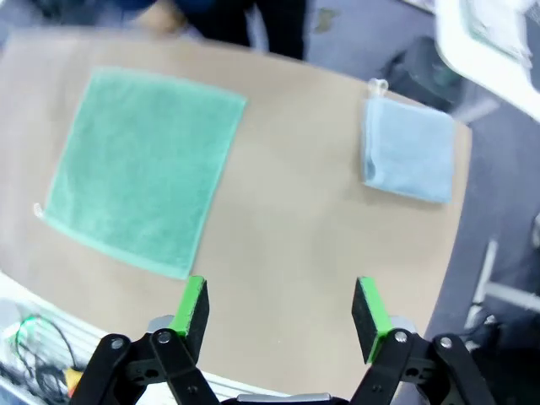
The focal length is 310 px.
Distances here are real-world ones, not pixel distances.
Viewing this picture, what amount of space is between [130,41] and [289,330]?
25.35 inches

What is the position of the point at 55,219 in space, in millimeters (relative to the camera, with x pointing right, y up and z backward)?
(-430, -22, -504)

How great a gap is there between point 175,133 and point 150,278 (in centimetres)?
26.0

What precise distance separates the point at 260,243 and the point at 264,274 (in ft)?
0.175

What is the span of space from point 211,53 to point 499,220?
1.725 meters

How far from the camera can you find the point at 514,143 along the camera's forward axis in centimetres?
143.3

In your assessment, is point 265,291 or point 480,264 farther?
point 480,264

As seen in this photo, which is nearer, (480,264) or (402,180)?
(402,180)

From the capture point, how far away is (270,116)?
51.7 centimetres

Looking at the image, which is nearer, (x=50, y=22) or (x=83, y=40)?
(x=83, y=40)

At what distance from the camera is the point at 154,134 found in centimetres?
51.2

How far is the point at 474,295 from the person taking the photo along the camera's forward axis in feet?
4.598

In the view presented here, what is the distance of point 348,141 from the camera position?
51.8 centimetres

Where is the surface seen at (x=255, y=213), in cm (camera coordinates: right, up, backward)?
(-2.7, -0.7, -51.0)

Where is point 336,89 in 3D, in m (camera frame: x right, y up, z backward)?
(0.118, 0.218, -0.521)

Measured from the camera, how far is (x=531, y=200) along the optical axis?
4.664 feet

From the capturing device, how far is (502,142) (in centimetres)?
143.2

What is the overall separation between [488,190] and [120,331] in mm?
1798

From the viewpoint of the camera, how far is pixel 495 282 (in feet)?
4.610

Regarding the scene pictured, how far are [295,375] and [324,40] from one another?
154.2 cm

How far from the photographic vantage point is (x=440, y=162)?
496 millimetres
